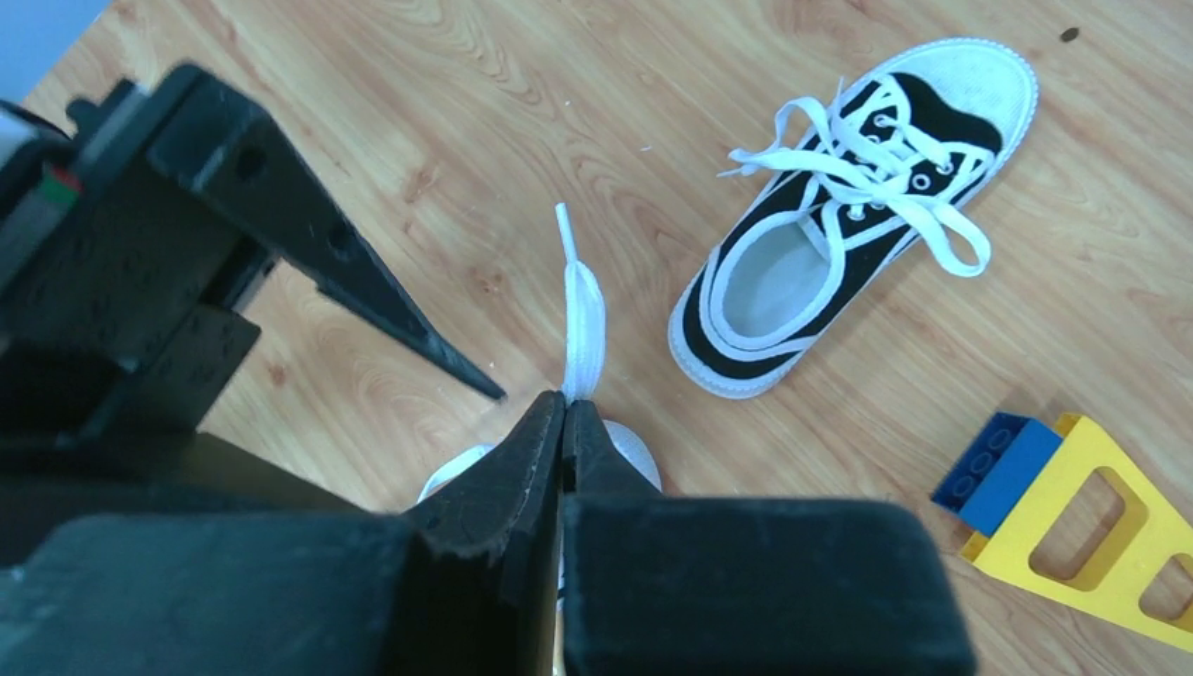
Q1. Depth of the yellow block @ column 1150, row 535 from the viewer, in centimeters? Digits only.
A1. 30.1

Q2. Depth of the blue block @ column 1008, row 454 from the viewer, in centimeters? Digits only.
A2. 30.9

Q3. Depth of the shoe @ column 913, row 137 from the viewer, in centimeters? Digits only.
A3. 31.5

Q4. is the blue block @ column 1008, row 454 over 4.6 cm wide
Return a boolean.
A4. False

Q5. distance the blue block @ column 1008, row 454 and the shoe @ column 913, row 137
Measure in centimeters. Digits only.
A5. 17.1

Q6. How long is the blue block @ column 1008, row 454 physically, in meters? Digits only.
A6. 0.063

